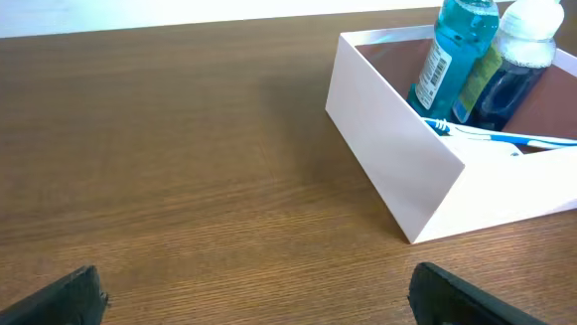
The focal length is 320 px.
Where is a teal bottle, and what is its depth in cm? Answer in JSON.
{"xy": [468, 23], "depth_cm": 26.6}
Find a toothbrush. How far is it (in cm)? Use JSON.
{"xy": [456, 130], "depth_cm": 30.9}
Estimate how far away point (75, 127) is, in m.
0.36
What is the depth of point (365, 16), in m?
0.60
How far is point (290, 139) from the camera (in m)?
0.35
